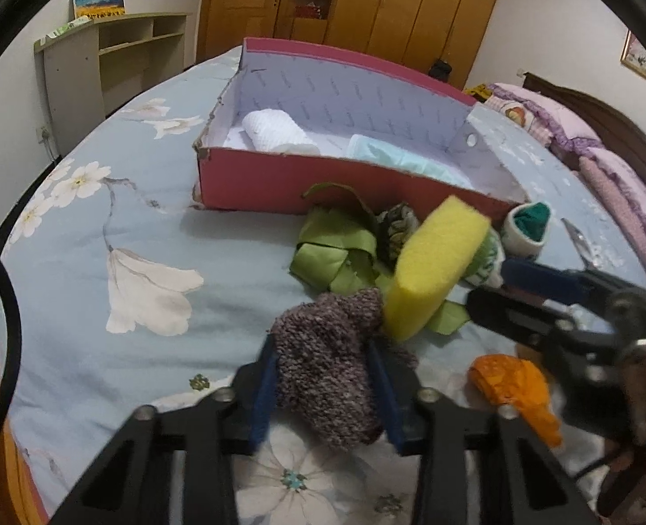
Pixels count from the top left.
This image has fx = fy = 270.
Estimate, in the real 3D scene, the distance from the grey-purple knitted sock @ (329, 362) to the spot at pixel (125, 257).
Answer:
5.3 inches
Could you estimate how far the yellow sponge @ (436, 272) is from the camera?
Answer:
3.8 inches
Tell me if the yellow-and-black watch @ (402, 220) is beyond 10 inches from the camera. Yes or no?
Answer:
The camera can't see the yellow-and-black watch from here.
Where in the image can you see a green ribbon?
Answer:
(334, 250)
